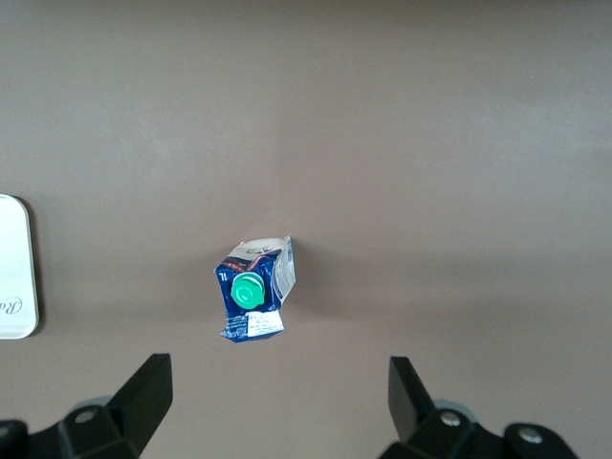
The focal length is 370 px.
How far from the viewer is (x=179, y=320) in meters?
0.564

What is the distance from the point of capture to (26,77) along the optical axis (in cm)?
52.1

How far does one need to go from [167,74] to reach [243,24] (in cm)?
12.6

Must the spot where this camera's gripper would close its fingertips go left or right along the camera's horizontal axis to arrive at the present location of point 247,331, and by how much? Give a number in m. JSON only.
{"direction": "left", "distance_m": 0.051}

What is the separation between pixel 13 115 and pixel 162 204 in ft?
0.805

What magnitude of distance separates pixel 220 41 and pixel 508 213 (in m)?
0.477

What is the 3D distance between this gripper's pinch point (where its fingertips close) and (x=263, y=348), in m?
0.425

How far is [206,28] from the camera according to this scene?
50.8 centimetres

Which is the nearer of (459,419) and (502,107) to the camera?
(459,419)

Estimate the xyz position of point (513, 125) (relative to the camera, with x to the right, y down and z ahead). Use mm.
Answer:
(290, -149, 518)

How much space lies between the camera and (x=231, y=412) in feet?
1.910

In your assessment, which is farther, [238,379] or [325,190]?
[238,379]

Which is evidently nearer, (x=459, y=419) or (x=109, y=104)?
(x=459, y=419)

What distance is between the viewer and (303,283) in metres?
0.553

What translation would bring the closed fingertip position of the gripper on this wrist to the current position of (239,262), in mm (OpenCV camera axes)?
(-65, -25, 243)

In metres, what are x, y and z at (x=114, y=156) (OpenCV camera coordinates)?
(-0.282, -0.108, 0.533)

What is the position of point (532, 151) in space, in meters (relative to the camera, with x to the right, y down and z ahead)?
(0.318, -0.113, 0.522)

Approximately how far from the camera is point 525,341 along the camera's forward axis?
1.833ft

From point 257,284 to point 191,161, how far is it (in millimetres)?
256

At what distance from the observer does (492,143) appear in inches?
20.55

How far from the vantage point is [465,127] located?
20.46 inches

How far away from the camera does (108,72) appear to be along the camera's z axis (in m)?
0.518

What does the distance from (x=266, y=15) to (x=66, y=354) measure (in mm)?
589

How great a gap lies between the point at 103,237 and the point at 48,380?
25.2 cm

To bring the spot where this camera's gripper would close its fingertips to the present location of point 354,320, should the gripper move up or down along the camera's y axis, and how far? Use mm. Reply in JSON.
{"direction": "down", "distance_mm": 76}
